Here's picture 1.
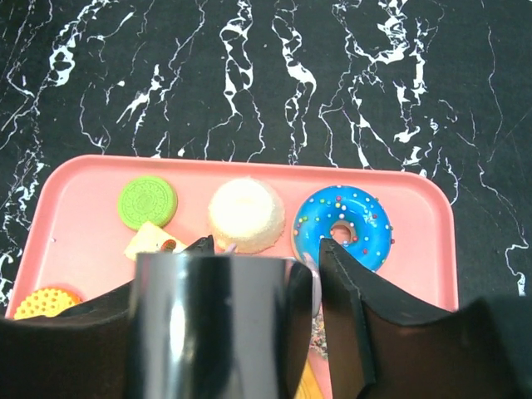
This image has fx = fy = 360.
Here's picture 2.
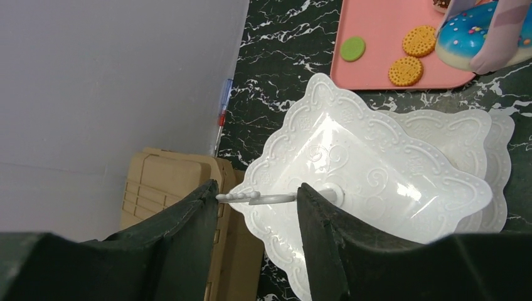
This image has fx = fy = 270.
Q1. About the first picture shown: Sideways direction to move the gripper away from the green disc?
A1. right

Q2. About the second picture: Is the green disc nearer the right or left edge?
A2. right

